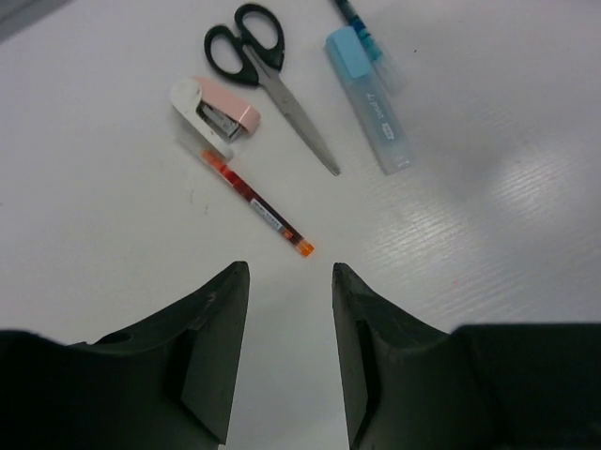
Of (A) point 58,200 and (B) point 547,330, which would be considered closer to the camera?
(B) point 547,330

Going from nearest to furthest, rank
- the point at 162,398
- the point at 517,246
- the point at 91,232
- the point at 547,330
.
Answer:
the point at 547,330 < the point at 162,398 < the point at 517,246 < the point at 91,232

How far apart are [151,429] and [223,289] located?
0.05 m

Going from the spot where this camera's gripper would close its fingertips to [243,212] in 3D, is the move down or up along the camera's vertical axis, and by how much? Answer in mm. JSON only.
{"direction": "up", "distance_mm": 30}

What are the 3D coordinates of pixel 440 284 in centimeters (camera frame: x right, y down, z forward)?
(9.6, 3.8, 25.4)

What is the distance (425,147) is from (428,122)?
0.063 ft

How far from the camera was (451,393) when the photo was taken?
0.04 meters

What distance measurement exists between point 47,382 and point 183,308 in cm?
5.6

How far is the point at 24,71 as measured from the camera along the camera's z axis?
322 mm

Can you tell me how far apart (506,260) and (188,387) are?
0.24 metres

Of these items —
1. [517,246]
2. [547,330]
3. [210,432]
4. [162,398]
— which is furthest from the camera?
[517,246]

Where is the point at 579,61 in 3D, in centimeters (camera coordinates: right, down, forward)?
(19.7, -12.0, 25.8)

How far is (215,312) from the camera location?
3.72 inches

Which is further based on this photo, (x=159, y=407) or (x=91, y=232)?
(x=91, y=232)

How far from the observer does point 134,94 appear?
0.30 metres

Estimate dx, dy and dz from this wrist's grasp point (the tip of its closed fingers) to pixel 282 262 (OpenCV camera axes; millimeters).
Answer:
(-9, 7, 122)

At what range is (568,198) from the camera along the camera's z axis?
24.9 centimetres

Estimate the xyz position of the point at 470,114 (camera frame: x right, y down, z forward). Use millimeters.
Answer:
(121, -84, 265)

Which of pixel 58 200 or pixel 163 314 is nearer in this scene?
pixel 163 314

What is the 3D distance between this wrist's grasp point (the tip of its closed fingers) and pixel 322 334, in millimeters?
127

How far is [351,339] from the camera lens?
0.09m

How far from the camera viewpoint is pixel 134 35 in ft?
1.02

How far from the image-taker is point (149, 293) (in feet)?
0.93

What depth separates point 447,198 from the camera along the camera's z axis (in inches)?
10.24

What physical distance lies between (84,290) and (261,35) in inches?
9.79

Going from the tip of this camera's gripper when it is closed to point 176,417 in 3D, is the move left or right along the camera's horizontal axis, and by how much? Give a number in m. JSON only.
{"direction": "left", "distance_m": 0.018}

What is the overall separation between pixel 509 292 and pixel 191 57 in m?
0.30
